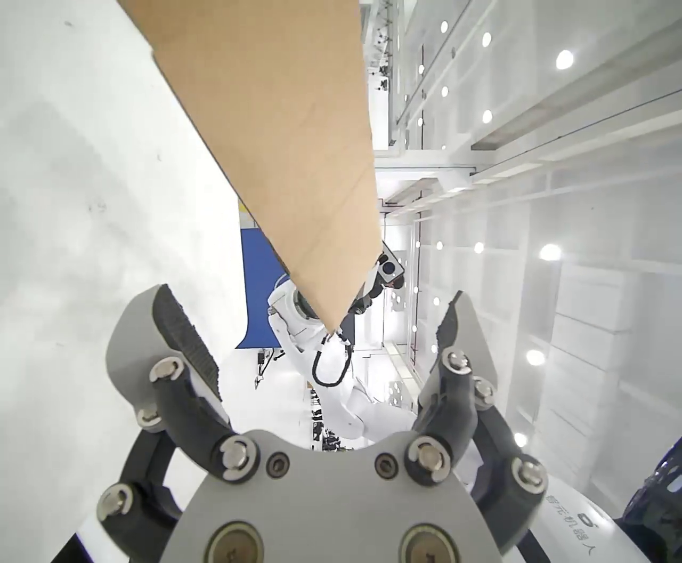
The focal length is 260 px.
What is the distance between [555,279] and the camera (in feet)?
14.32

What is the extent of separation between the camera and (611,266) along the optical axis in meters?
3.52

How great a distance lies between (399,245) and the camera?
8.40 metres

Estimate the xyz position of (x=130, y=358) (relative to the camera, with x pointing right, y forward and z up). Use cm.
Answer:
(-6.4, 7.8, -2.2)

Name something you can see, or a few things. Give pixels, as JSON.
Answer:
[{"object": "carton", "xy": [299, 133]}]

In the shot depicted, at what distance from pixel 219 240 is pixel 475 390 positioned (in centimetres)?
53.6

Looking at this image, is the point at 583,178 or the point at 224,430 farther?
the point at 583,178

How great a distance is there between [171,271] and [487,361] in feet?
1.32

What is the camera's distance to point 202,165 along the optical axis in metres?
0.46

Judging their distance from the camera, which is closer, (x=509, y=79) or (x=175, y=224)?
(x=175, y=224)

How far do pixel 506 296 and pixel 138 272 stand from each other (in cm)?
623.9

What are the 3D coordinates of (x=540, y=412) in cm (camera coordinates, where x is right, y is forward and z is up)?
(388.9, 452.1, -232.1)

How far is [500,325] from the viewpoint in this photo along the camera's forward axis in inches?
210.92

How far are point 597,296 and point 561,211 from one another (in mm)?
1580

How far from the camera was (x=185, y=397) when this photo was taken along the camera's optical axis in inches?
2.84

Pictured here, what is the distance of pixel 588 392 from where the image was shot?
3767 millimetres

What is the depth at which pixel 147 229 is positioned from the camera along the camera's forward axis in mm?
314

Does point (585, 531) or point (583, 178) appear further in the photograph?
point (583, 178)
